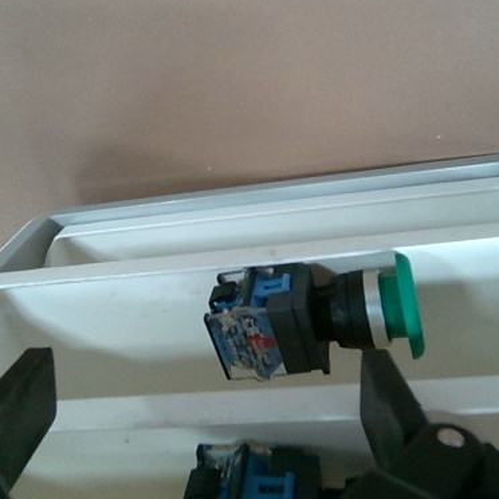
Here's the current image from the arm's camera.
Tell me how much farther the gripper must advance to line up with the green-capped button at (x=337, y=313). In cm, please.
2 centimeters
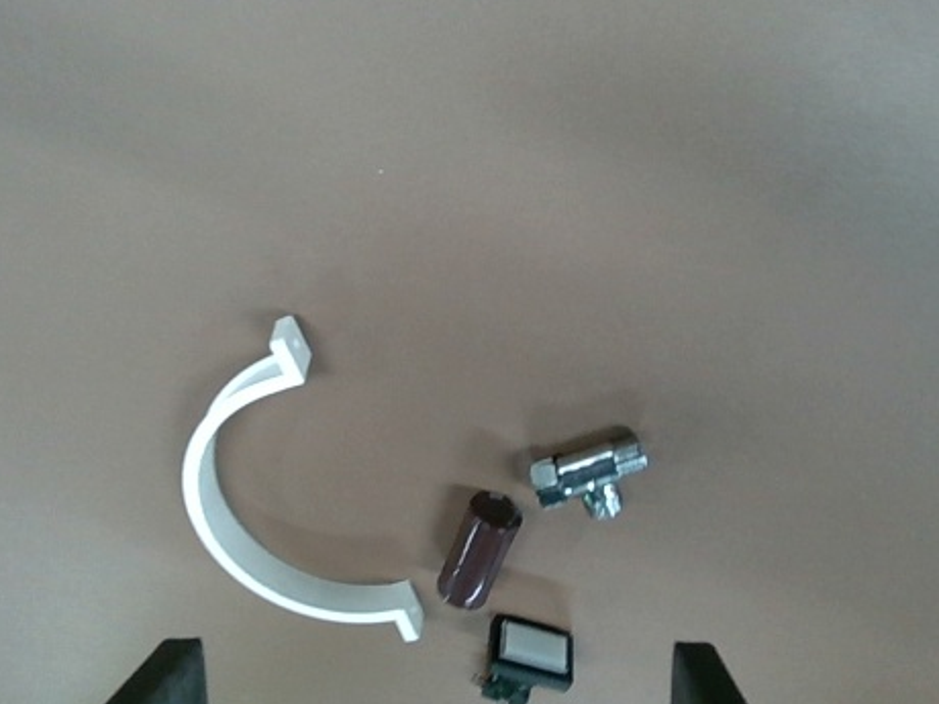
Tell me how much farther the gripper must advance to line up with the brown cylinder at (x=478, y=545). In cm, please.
25 centimeters
